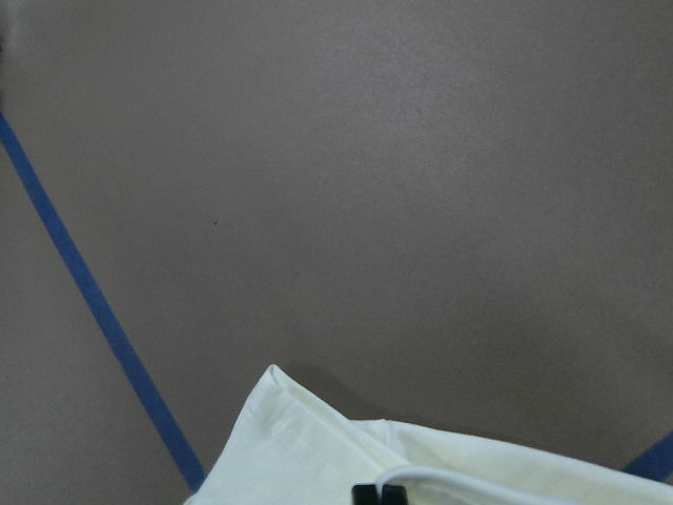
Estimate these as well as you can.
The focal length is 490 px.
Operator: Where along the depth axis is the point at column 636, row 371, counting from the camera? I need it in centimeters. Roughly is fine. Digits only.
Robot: 17
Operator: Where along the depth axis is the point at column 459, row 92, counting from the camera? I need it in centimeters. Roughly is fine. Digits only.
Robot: 21
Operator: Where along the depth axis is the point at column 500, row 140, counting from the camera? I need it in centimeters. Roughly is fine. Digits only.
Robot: 21
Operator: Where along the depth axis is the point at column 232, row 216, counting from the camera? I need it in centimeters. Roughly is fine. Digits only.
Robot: 24
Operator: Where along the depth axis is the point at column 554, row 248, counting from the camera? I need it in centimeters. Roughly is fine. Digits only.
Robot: 19
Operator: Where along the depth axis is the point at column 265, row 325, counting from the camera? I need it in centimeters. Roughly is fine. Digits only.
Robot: 22
